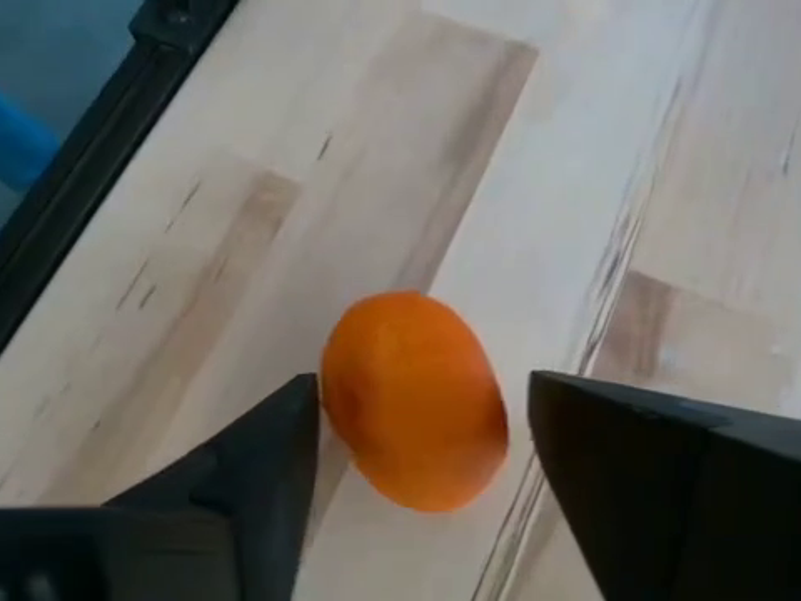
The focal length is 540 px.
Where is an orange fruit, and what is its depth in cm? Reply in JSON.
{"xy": [416, 401], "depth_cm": 9.9}
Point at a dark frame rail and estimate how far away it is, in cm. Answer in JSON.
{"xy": [35, 251], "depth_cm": 14.7}
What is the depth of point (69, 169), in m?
0.154
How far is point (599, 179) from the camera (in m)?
0.147
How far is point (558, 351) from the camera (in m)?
0.134
